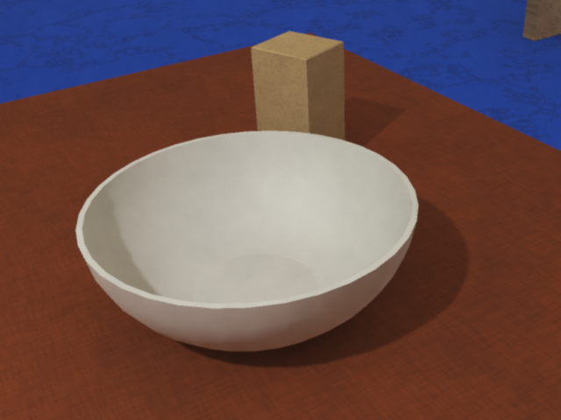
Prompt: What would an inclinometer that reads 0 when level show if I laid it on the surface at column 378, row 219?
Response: 57 degrees.

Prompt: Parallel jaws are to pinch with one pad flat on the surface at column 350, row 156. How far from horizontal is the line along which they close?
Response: 10 degrees.

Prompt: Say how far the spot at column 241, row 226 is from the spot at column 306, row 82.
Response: 4.0 inches.

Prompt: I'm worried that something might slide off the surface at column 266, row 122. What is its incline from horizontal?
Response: 90 degrees.

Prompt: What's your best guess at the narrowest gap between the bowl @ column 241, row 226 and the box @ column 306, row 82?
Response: 1.6 inches.

